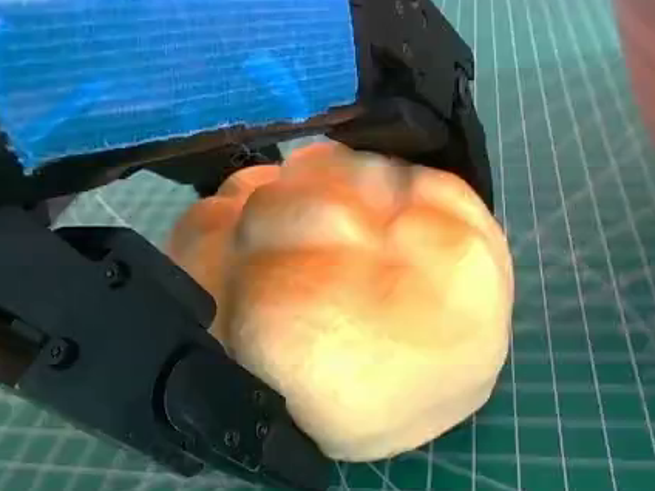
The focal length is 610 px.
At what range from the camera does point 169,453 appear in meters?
0.088

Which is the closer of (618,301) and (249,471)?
(249,471)

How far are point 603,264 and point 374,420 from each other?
95 millimetres

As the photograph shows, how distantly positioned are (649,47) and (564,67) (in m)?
0.164

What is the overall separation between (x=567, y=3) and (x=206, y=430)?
320mm

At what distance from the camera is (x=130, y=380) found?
83mm

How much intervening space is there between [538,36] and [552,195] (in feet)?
0.453

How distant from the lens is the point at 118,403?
0.082 metres

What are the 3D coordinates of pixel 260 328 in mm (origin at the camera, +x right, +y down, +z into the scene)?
(-12, 15, 109)

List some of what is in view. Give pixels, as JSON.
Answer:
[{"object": "round bread roll", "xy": [369, 294]}]

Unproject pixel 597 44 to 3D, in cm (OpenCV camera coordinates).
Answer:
(12.9, -9.6, 27.9)

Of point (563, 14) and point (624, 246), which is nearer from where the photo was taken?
point (624, 246)

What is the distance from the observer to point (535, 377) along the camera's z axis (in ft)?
0.479

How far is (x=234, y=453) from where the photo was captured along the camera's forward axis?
95 mm

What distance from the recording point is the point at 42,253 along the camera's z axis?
7.4 cm

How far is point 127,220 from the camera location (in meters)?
0.238

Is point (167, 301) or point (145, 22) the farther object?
point (167, 301)

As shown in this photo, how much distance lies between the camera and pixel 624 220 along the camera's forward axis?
0.182m
